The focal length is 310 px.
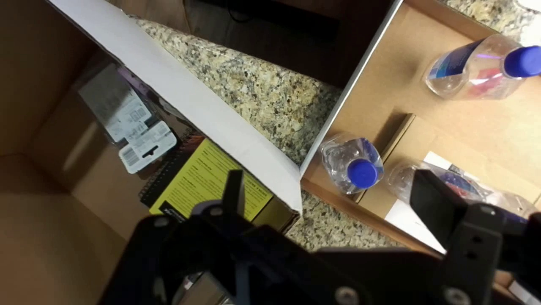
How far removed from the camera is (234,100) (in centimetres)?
51.3

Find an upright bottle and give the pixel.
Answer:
(338,169)

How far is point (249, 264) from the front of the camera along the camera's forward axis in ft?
0.299

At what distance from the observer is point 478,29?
43.6cm

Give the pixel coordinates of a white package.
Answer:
[146, 146]

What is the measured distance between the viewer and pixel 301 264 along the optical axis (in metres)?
0.082

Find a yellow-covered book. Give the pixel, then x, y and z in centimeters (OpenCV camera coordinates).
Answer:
(216,178), at (-8.8, 4.0, 48.7)

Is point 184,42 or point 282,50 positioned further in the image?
point 282,50

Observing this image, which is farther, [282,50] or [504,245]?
[282,50]

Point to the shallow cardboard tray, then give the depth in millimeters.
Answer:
[414, 55], 475 millimeters

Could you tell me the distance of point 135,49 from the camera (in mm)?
334

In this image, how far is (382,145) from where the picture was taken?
1.641 feet

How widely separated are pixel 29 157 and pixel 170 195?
0.280 metres

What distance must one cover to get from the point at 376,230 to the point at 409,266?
17.47 inches

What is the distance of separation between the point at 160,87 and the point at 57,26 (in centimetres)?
26.7

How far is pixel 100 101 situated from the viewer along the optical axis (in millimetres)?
504

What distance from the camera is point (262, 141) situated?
0.460m

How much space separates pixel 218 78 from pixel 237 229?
43.9 cm

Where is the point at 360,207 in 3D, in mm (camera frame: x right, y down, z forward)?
(143, 89, 505)

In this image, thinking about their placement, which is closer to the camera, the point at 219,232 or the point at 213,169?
the point at 219,232

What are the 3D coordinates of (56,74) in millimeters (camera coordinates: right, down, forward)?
(-338, -122, 485)
